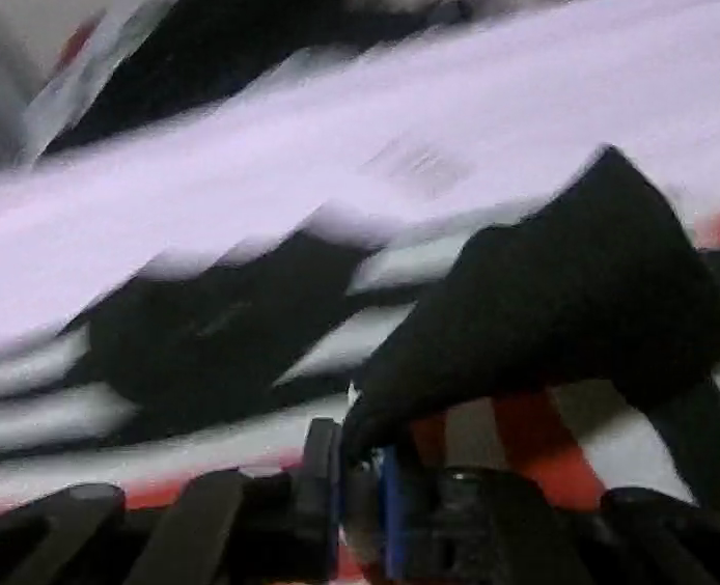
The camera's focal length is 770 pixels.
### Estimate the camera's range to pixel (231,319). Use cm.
About 33.8 centimetres from the camera.

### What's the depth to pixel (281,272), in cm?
It's about 34.7 centimetres away.

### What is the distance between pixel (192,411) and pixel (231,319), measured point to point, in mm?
Best guess: 50 millimetres.

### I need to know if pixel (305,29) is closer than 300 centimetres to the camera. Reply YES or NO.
YES

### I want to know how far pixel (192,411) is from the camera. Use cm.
Somewhere near 30.5 centimetres.

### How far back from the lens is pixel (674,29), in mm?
About 391 millimetres.

